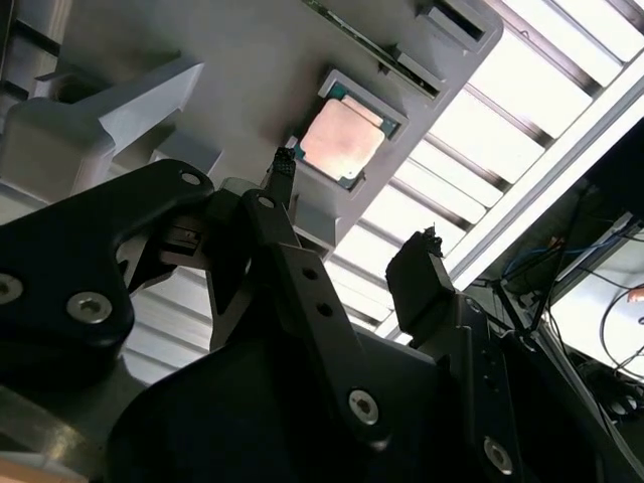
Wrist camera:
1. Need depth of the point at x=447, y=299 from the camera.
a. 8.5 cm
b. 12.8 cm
b. 12.8 cm
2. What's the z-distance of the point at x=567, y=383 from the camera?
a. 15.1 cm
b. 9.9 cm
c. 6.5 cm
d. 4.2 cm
b. 9.9 cm
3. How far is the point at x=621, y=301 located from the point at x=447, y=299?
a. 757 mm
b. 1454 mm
b. 1454 mm
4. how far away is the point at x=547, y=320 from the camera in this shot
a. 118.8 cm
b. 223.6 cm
a. 118.8 cm
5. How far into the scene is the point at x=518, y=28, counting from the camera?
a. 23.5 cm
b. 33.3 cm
a. 23.5 cm
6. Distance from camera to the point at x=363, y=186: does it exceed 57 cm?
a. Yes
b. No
b. No
